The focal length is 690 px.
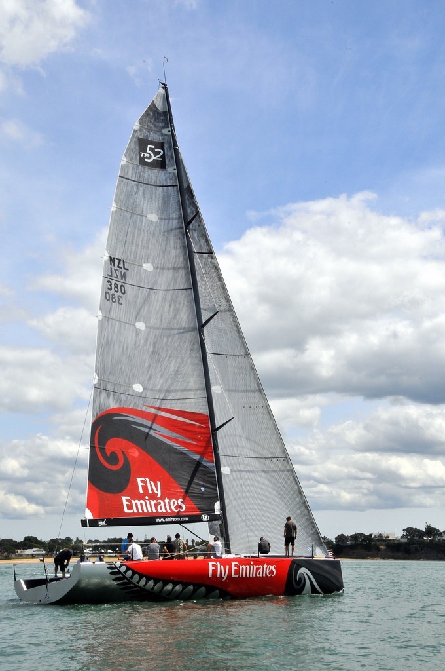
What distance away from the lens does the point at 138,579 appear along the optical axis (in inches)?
680

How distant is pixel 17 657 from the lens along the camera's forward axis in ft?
42.7

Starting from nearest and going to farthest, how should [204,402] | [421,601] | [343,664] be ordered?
[343,664] → [204,402] → [421,601]

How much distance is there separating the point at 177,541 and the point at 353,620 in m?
5.56

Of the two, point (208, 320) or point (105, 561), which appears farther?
point (208, 320)

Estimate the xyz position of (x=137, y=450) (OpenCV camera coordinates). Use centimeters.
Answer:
(-248, 336, 2008)

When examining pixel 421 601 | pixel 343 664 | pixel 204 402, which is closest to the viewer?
pixel 343 664

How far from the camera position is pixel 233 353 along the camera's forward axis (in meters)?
22.2

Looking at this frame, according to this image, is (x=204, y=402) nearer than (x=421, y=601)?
Yes

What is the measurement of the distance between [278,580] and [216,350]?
7.25 metres

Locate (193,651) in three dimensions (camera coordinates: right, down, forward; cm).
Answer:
(-53, 570, 1238)

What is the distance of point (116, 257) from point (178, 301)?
2.35 m

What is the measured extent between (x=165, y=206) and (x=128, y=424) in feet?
23.5

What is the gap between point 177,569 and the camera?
1753 centimetres

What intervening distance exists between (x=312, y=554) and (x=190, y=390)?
19.9 feet

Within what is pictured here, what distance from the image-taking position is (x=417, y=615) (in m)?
19.9

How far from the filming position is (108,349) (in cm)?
2022

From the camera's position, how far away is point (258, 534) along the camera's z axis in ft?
67.7

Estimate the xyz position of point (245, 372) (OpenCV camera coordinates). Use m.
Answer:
(0.75, 1.19, 22.05)

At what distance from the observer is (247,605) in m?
17.6

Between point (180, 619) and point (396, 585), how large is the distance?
79.6 ft

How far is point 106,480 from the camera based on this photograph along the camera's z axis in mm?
19281

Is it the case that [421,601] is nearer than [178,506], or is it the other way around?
[178,506]
